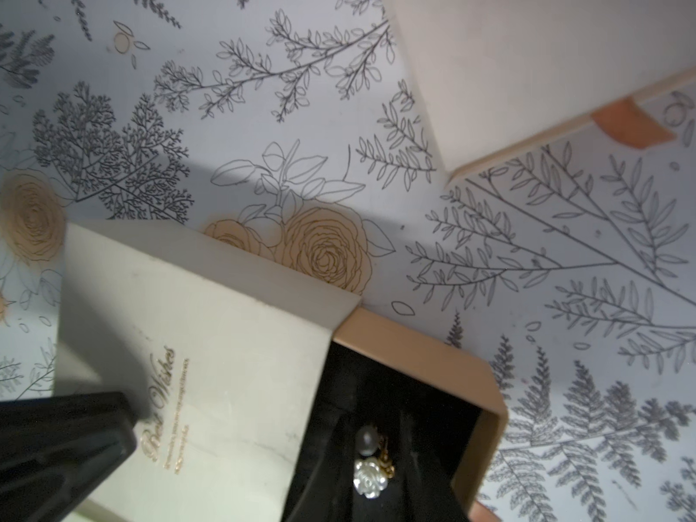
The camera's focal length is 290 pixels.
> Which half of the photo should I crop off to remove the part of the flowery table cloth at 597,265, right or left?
right
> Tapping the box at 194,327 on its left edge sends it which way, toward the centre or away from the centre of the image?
toward the centre
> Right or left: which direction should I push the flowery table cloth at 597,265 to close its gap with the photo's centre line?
left
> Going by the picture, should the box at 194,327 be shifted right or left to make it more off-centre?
left
